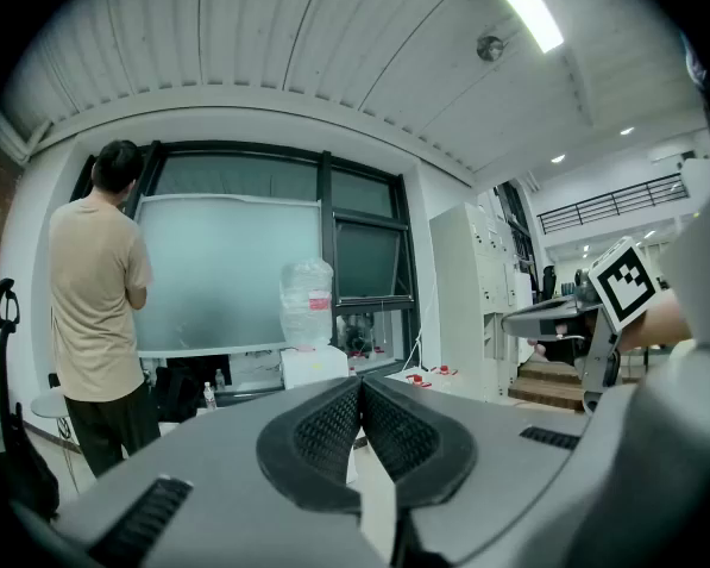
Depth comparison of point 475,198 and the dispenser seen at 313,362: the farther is point 475,198.
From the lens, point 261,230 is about 4.4 feet away.
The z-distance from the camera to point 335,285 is 4.8 feet.
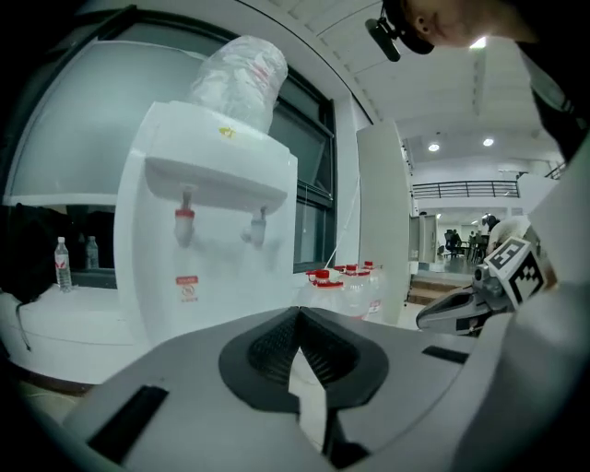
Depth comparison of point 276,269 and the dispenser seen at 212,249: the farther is point 276,269.
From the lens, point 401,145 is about 3.0 feet away.
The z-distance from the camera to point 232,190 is 0.7 feet.
